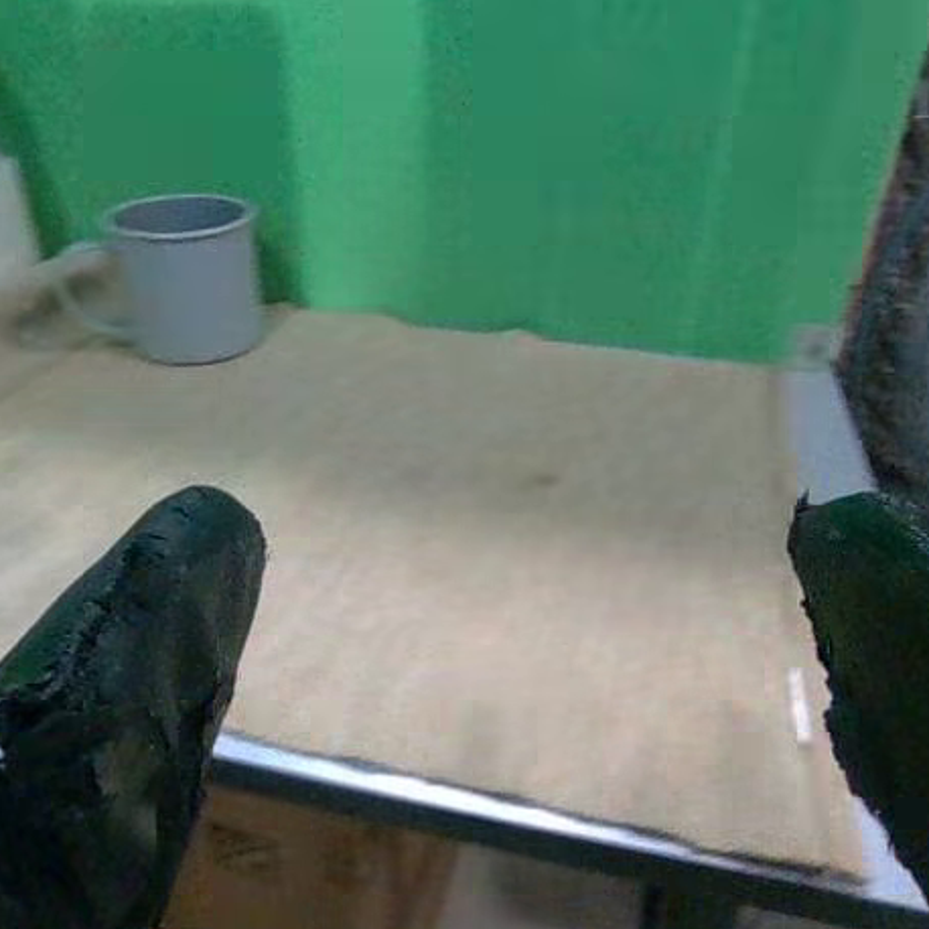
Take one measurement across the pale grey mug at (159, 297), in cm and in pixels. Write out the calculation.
True size ≈ 10.4 cm
Edges: (159, 197), (159, 362)
Size in pixels = 362 − 197 = 165 px
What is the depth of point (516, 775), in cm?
25.8
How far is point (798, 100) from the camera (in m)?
0.428
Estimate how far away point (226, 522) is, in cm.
9.2
